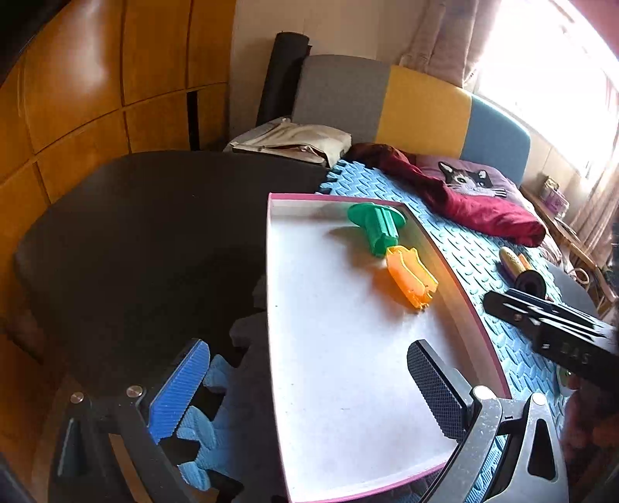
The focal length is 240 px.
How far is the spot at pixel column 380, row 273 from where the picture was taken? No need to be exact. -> About 24 cm.
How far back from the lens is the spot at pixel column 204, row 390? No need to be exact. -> 15 cm or so.
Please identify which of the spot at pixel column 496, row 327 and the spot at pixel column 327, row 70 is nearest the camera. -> The spot at pixel column 496, row 327 is closer to the camera.
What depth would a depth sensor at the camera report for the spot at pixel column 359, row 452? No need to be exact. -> It's about 12 cm away.
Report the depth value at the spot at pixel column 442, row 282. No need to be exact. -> Close to 23 cm.
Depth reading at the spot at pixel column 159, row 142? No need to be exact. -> 76 cm.
